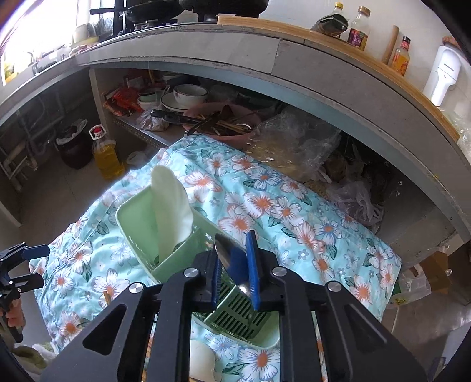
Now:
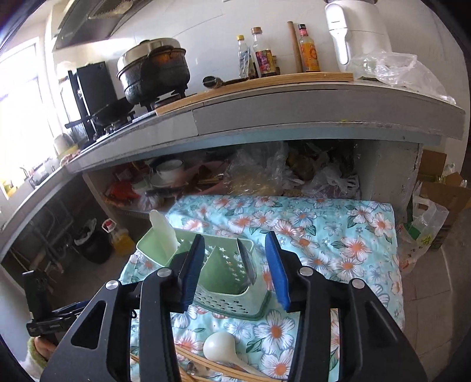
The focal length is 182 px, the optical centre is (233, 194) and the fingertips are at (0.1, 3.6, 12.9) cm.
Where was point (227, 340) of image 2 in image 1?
[207, 356]
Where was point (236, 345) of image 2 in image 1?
[215, 363]
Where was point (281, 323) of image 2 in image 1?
[270, 352]
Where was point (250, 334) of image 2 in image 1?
[234, 355]
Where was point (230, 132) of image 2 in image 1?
[321, 97]
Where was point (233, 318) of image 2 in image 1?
[220, 331]
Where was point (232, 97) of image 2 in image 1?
[349, 61]
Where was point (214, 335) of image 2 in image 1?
[192, 344]
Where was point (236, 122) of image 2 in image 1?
[335, 92]
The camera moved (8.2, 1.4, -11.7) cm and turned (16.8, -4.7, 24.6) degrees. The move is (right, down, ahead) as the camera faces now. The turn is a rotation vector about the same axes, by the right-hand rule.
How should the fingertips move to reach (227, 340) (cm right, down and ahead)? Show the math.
Match in image 1: (207, 356)
Lens distortion: too large to triangulate
Estimated depth ≈ 20.3 cm
Right of the camera ≈ -0.9 cm
Down from the camera ≈ 21.7 cm
From the fingertips = (right, down, depth) − fingertips = (-0.9, 21.7, 20.3) − (0.1, 3.6, 12.9) = (-1.0, 18.1, 7.4) cm
Is that point where the fingertips would close? no
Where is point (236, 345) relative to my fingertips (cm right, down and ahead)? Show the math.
Match in image 1: (215, 363)
Lens distortion: too large to triangulate
Estimated depth ≈ 20.2 cm
Right of the camera ≈ 0.4 cm
Down from the camera ≈ 22.9 cm
From the fingertips = (right, down, depth) − fingertips = (0.4, 22.9, 20.2) − (0.1, 3.6, 12.9) = (0.3, 19.3, 7.3) cm
Is that point where the fingertips would close? no
